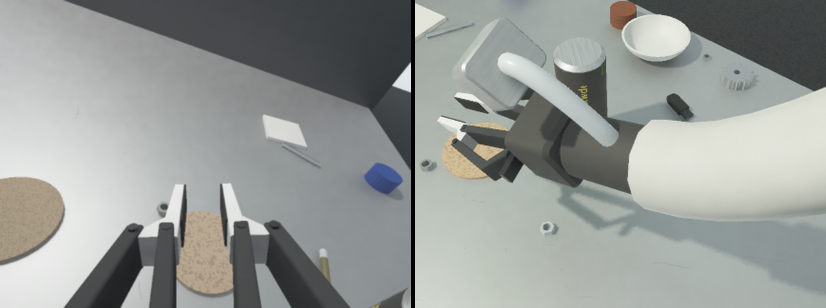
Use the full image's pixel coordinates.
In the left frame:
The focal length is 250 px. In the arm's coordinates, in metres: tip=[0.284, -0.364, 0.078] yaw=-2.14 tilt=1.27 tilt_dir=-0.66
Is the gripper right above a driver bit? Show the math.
Driver bit: pixel (300, 154)
Where the gripper would land if lowered straight down: (173, 270)
Gap right in the picture: about 0.199 m
Gap up in the picture: about 0.210 m
Picture right, in the arm's axes = (cos(yaw), sin(yaw)) = (cos(-2.14), sin(-2.14)) = (-0.539, -0.842)
Picture up, in the arm's axes = (-sin(yaw), cos(yaw)) = (0.842, -0.539)
Move = gap right * picture right + gap up * picture up = 0.199 * (-0.539, -0.842) + 0.210 * (0.842, -0.539) = (0.070, -0.281) m
Target = tip + move = (0.284, -0.364) + (0.070, -0.281) = (0.354, -0.645) m
Length of the move = sqrt(0.070^2 + (-0.281)^2) = 0.290 m
Lined up (within 0.02 m)? 0.290 >= 0.02, so no
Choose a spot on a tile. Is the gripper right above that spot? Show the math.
Tile: pixel (284, 131)
Where the gripper would land if lowered straight down: (173, 270)
Gap right in the picture: about 0.184 m
Gap up in the picture: about 0.269 m
Picture right, in the arm's axes = (cos(yaw), sin(yaw)) = (cos(-2.14), sin(-2.14)) = (-0.539, -0.842)
Picture up, in the arm's axes = (-sin(yaw), cos(yaw)) = (0.842, -0.539)
Move = gap right * picture right + gap up * picture up = 0.184 * (-0.539, -0.842) + 0.269 * (0.842, -0.539) = (0.127, -0.300) m
Target = tip + move = (0.284, -0.364) + (0.127, -0.300) = (0.411, -0.664) m
Length of the move = sqrt(0.127^2 + (-0.300)^2) = 0.326 m
Lined up (within 0.02 m)? 0.326 >= 0.02, so no
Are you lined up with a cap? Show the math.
Cap: pixel (383, 178)
Where the gripper would land if lowered straight down: (173, 270)
Gap right in the picture: about 0.320 m
Gap up in the picture: about 0.167 m
Picture right, in the arm's axes = (cos(yaw), sin(yaw)) = (cos(-2.14), sin(-2.14)) = (-0.539, -0.842)
Picture up, in the arm's axes = (-sin(yaw), cos(yaw)) = (0.842, -0.539)
Move = gap right * picture right + gap up * picture up = 0.320 * (-0.539, -0.842) + 0.167 * (0.842, -0.539) = (-0.032, -0.359) m
Target = tip + move = (0.284, -0.364) + (-0.032, -0.359) = (0.252, -0.723) m
Length of the move = sqrt((-0.032)^2 + (-0.359)^2) = 0.360 m
Lined up (within 0.02 m)? 0.360 >= 0.02, so no
